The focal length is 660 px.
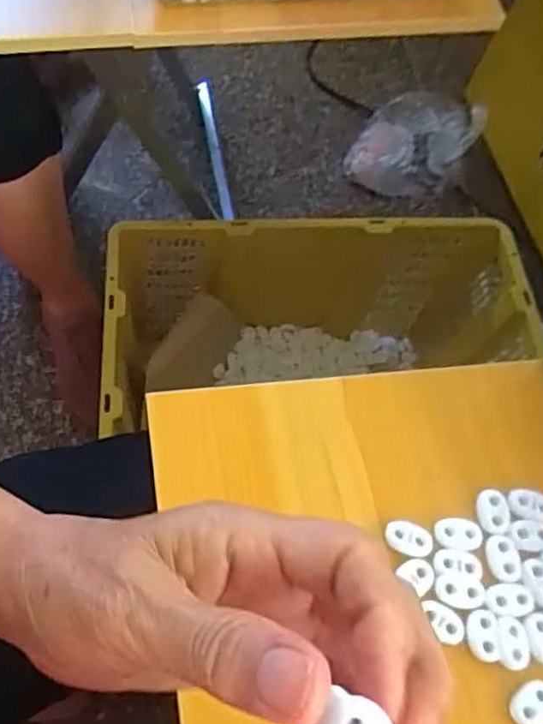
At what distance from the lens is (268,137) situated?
1177 mm

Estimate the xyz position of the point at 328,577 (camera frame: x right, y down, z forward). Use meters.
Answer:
(0.013, 0.061, 0.197)

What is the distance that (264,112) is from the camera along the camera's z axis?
1182 mm

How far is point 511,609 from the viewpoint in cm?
34.8

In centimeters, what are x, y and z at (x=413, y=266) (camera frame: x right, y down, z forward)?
(16.4, -12.5, 89.4)

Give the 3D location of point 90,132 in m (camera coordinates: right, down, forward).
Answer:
(-0.234, -0.288, 0.783)

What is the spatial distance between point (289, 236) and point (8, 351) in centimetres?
44.2

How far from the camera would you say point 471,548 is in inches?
14.07

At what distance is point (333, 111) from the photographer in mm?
1204

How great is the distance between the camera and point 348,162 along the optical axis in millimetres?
1143

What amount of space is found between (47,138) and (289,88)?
2.280 ft

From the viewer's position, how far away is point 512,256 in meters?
0.834

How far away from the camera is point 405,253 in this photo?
861 mm

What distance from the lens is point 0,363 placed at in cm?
90.1
